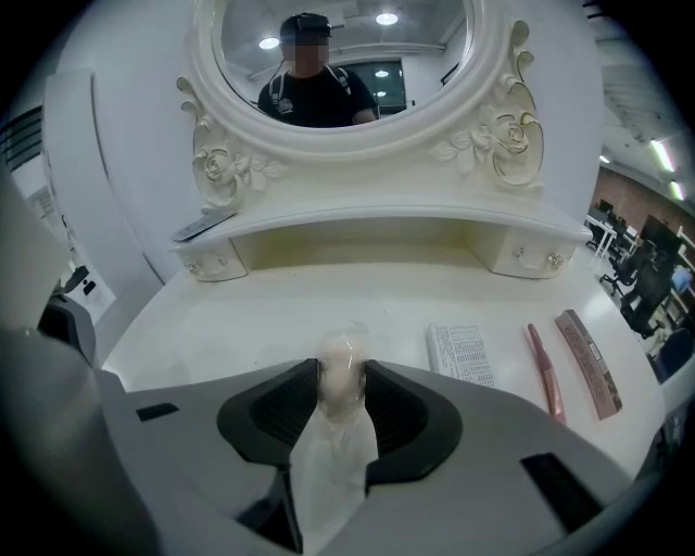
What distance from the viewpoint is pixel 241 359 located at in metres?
0.142

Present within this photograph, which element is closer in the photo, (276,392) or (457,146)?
(276,392)

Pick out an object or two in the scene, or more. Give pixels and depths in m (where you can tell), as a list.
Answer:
- brown stick (586, 362)
- pink stick (543, 367)
- packet (462, 351): 0.121 m

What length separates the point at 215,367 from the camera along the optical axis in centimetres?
13.5

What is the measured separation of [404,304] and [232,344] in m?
0.197

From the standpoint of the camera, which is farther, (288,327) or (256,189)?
(256,189)

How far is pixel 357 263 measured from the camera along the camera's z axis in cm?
24.5

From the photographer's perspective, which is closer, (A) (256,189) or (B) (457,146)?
(B) (457,146)

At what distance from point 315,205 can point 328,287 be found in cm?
10.4

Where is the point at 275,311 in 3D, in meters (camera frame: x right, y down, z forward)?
(-0.086, 0.039, 0.191)

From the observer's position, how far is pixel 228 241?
21.9cm

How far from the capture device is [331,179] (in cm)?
24.3

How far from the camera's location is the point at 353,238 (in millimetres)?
296

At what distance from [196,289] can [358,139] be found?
38.5 centimetres

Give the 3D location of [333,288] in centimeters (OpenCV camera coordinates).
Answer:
(-1.5, 1.1, 20.9)

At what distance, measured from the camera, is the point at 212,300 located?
22.3 centimetres

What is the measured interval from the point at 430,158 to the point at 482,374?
28.1 centimetres

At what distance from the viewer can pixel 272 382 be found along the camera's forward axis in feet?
0.227
